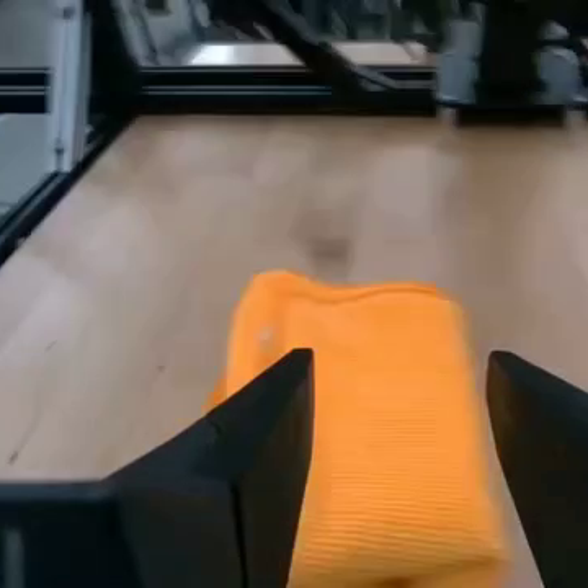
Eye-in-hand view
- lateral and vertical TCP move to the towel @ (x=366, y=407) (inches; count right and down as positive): (-0.3, 2.8)
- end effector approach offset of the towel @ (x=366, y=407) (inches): 4.1
